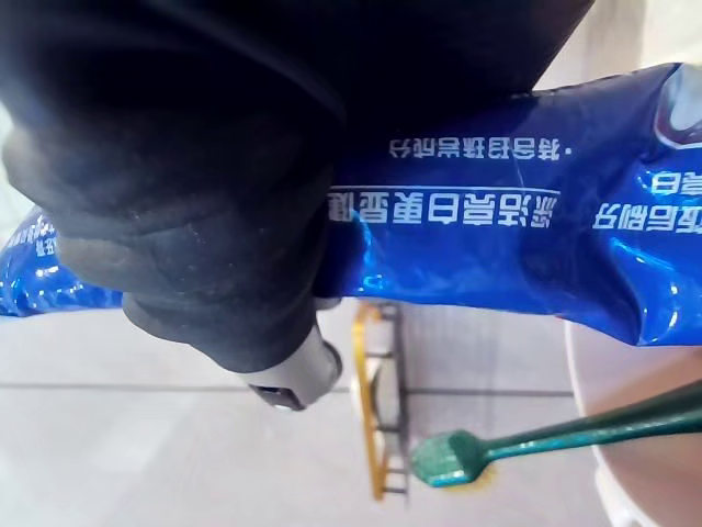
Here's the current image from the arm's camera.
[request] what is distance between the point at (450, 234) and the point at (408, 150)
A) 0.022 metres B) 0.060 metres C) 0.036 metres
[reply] A
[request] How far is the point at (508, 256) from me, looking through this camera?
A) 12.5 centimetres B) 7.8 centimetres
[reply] B
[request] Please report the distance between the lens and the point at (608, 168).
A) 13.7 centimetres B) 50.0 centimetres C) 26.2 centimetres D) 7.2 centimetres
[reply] D
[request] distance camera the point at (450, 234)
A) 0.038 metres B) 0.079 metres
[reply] B
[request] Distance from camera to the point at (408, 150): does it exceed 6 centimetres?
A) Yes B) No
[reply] A
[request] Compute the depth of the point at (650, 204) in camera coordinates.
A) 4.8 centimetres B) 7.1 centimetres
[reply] B
